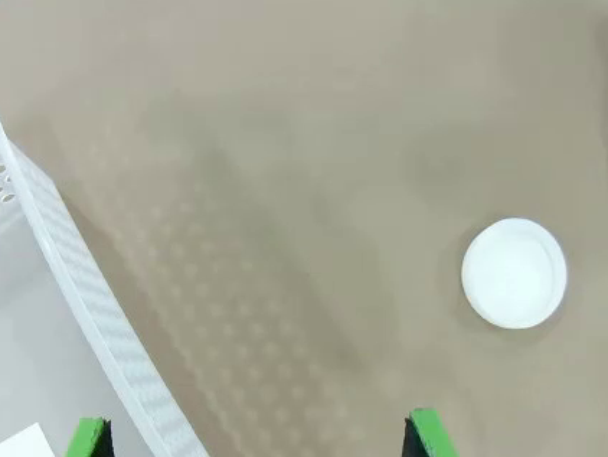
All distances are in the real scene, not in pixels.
As the crow flies, the spot at pixel [81, 84] to the spot at pixel [532, 149] is 259 millimetres.
Of the spot at pixel [391, 3] and the spot at pixel [365, 441], the camera is farther from the spot at pixel [391, 3].
The scene depth at the spot at pixel [81, 84] is 282 millimetres.
Of the spot at pixel [526, 366] and the spot at pixel [360, 49], the one nearer the lens is the spot at pixel [526, 366].
Seen from the camera, the spot at pixel [333, 283] lies at a depth of 253 millimetres.
Seen from the camera, the spot at pixel [532, 149] lies at a depth of 268 millimetres.
